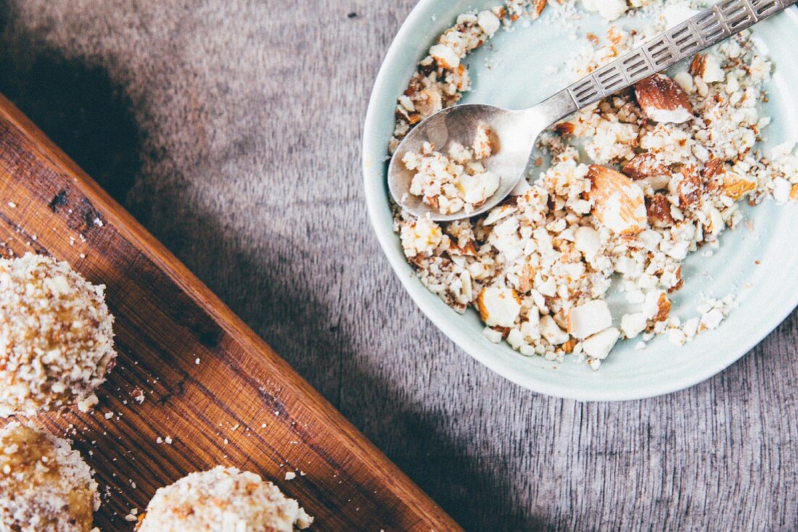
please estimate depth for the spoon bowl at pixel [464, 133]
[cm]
24 centimeters.
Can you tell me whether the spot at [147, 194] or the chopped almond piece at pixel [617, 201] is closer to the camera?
Closer: the chopped almond piece at pixel [617, 201]
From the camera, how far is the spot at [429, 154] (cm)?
That's 24 centimeters.
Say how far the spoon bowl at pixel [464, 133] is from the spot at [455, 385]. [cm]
Approximately 8 centimeters.
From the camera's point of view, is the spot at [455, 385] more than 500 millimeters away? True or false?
False
